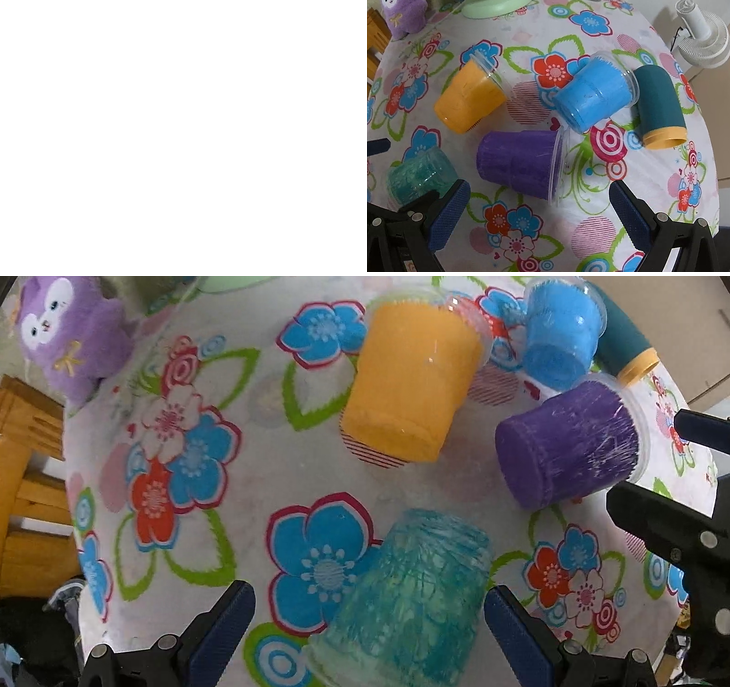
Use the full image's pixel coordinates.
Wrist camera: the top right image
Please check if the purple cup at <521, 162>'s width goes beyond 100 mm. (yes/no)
no

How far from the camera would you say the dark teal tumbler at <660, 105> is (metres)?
0.160 m

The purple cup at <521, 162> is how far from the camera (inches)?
5.2 in

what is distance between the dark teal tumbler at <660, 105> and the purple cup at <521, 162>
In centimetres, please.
17.2 cm

